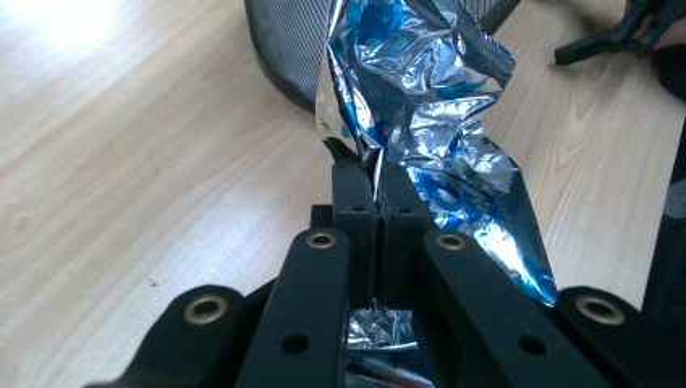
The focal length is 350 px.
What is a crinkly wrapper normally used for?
It is normally used to package something, often a snack, and keep it fresh.

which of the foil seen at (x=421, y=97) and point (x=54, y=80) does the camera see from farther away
Point (x=54, y=80)

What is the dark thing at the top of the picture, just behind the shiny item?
It is a dark grey object with a mesh-like surface and a rounded corner.

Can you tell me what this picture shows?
A black gripper is pinching a crumpled silver and blue foil wrapper above a light wood-grain surface, with a dark mesh object behind it.

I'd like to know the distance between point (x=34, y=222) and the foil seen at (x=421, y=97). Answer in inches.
10 inches

